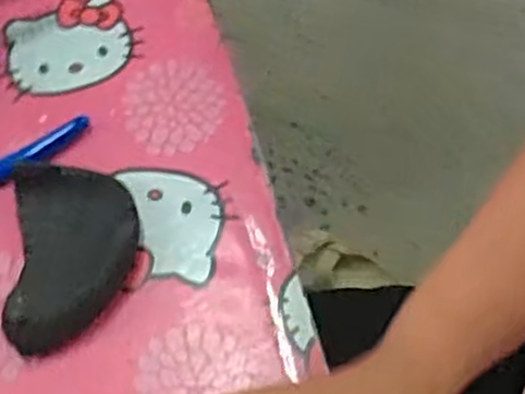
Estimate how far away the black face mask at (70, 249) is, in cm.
42.7
